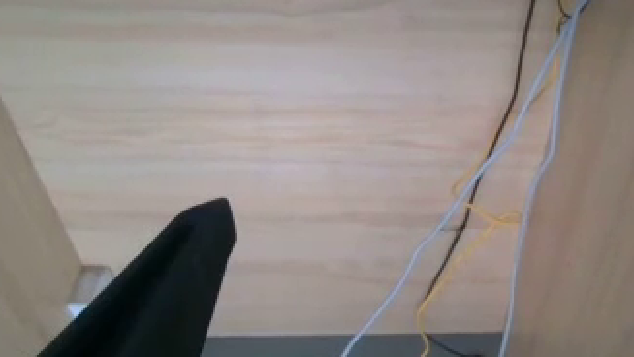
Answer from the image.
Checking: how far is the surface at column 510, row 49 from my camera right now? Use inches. Looks like 31.0 inches.
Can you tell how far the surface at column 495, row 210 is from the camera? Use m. Its depth is about 0.961 meters.
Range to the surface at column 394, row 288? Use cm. Maybe 110.4 centimeters.
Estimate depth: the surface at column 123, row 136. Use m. Estimated at 0.947 meters.
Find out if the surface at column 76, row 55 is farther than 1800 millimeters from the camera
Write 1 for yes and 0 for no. 0
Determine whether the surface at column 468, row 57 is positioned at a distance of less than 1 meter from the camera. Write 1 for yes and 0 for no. 1
